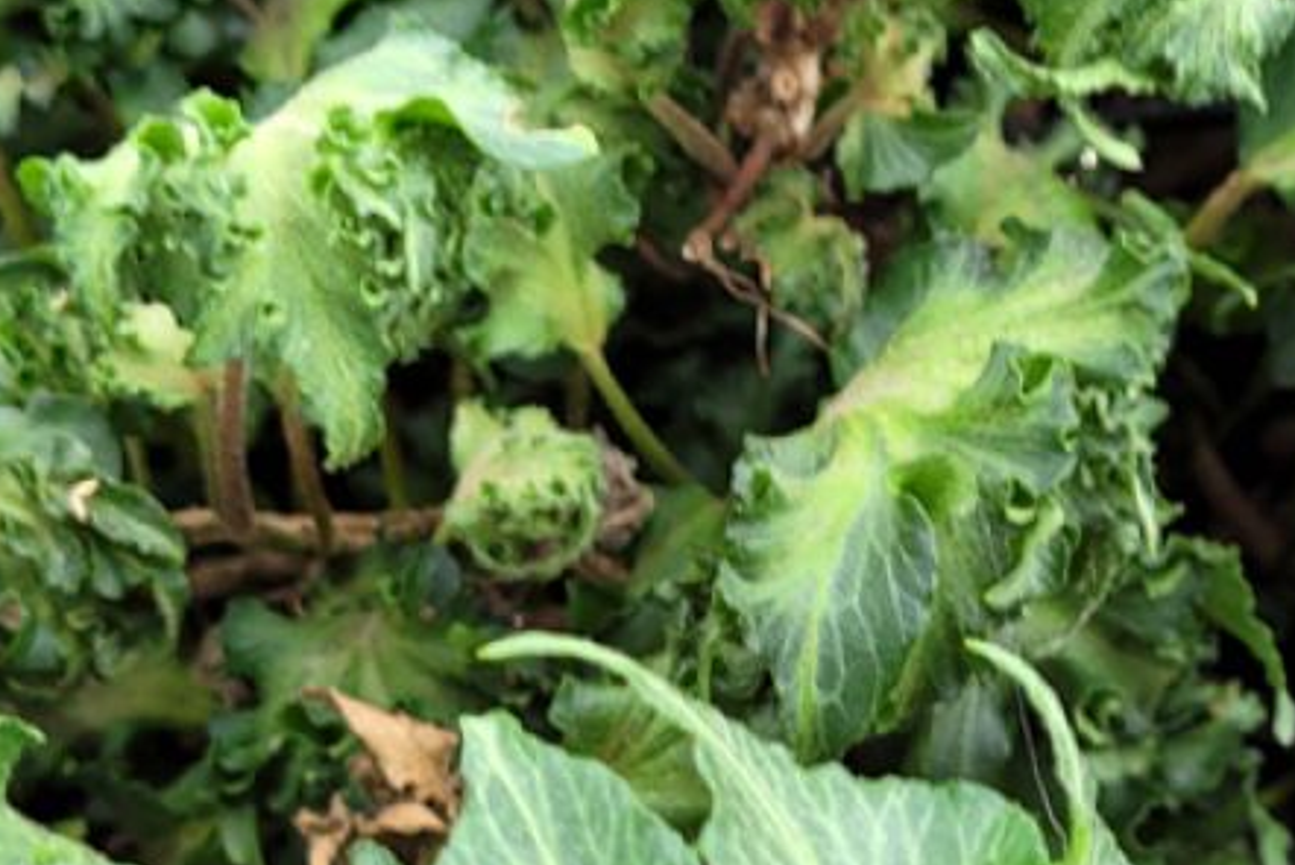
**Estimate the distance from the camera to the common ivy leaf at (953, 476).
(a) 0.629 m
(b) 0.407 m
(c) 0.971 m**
(b)

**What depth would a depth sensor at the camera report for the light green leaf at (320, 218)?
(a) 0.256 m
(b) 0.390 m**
(b)

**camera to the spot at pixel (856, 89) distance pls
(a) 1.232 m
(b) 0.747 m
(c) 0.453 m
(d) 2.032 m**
(c)

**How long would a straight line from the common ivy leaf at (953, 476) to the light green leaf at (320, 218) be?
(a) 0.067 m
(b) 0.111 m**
(a)

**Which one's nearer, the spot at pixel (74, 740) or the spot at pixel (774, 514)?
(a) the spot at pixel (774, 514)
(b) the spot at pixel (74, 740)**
(a)

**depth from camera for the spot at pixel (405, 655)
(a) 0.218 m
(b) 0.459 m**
(b)

